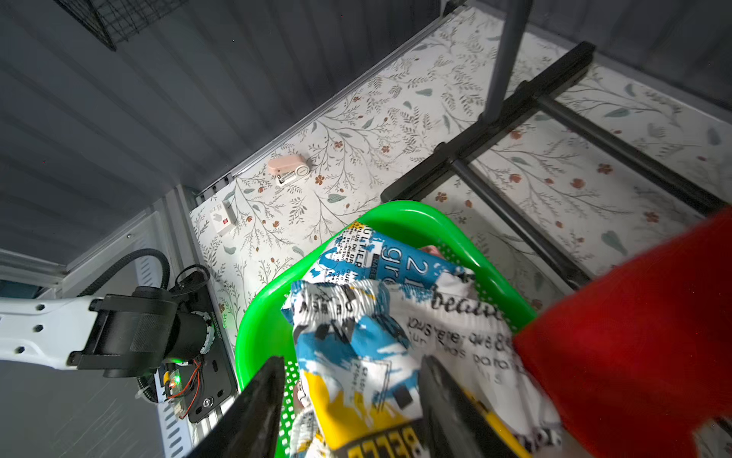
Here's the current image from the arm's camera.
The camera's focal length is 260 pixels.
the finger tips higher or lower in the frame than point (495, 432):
higher
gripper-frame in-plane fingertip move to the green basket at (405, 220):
right 5.5 cm and down 3.8 cm
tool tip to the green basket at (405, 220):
21.1 cm
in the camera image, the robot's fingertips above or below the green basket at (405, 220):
below
